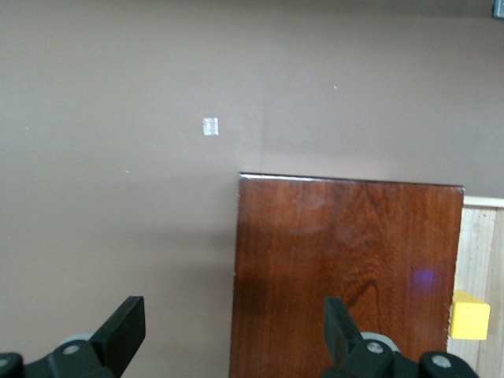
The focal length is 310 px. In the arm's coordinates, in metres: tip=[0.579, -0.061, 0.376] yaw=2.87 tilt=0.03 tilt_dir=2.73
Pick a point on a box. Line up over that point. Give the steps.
Box: pixel (346, 252)
Spot straight below the gripper: (241, 234)
Gap right in the image ≈ 0.118 m
Gap up in the image ≈ -0.023 m
Image right, in the arm's axes = (cos(yaw), sin(yaw)) = (cos(2.87), sin(2.87)) = (-0.963, 0.268)
Image up, in the arm's axes = (-sin(yaw), cos(yaw)) = (-0.268, -0.963)
Move = gap right * image right + gap up * image up = 0.118 * (-0.963, 0.268) + (-0.023) * (-0.268, -0.963) = (-0.107, 0.054) m
New position = tip + move = (0.579, -0.061) + (-0.107, 0.054) = (0.472, -0.007) m
Length of the move = sqrt((-0.107)^2 + 0.054^2) = 0.120 m
Lined up to begin with (within 0.02 m)? 0.120 >= 0.02, so no
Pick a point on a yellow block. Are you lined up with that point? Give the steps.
Yellow block: pixel (471, 314)
Spot straight below the gripper: (241, 234)
Gap right in the image ≈ 0.302 m
Gap up in the image ≈ -0.126 m
Image right, in the arm's axes = (cos(yaw), sin(yaw)) = (cos(2.87), sin(2.87)) = (-0.963, 0.268)
Image up, in the arm's axes = (-sin(yaw), cos(yaw)) = (-0.268, -0.963)
Move = gap right * image right + gap up * image up = 0.302 * (-0.963, 0.268) + (-0.126) * (-0.268, -0.963) = (-0.257, 0.202) m
New position = tip + move = (0.579, -0.061) + (-0.257, 0.202) = (0.322, 0.141) m
Length of the move = sqrt((-0.257)^2 + 0.202^2) = 0.327 m
Lined up (within 0.02 m)? 0.327 >= 0.02, so no
